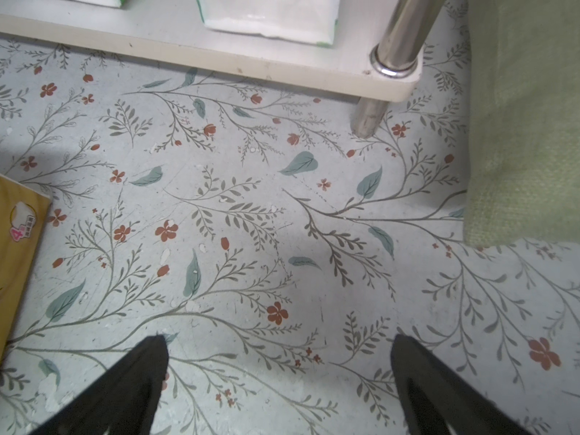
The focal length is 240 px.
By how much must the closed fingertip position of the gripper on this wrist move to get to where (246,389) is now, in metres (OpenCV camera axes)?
(-0.025, 0.057, 0.065)

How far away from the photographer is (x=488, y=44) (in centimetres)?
18.4

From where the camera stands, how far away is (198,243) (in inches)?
7.50

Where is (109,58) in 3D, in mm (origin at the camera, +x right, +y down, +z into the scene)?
(-194, -159, 249)

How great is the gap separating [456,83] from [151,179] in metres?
0.304

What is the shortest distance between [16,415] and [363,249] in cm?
25.6

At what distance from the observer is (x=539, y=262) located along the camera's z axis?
0.195 meters

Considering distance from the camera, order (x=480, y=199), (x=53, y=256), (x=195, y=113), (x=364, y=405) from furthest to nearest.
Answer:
1. (x=195, y=113)
2. (x=53, y=256)
3. (x=364, y=405)
4. (x=480, y=199)

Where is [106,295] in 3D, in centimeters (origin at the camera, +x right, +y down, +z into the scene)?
(-13.7, 5.5, 17.6)

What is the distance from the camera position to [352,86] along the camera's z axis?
6.66 inches

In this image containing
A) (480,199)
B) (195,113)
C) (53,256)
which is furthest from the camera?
(195,113)

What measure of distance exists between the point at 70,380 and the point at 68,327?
0.105 ft

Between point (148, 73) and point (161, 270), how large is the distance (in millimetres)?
193

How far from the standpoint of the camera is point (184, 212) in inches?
7.79

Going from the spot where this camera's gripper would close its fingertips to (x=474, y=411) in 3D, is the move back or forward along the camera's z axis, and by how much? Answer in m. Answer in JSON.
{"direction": "back", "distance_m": 0.033}

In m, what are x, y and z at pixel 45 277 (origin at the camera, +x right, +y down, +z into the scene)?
(-0.187, 0.043, 0.178)

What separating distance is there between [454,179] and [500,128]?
0.246ft

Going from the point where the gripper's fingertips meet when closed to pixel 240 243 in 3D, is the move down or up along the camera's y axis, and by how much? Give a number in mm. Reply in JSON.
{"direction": "up", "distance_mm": 30}

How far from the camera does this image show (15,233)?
16.3 centimetres

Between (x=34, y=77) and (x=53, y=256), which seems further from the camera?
(x=34, y=77)

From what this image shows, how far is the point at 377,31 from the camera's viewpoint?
175 mm

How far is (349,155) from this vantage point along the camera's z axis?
0.722ft

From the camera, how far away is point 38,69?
242mm

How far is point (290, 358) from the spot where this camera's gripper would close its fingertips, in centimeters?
8.3

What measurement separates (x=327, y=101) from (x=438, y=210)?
135 mm

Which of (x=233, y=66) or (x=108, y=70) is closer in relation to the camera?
(x=233, y=66)

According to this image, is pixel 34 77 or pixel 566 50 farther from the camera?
pixel 34 77
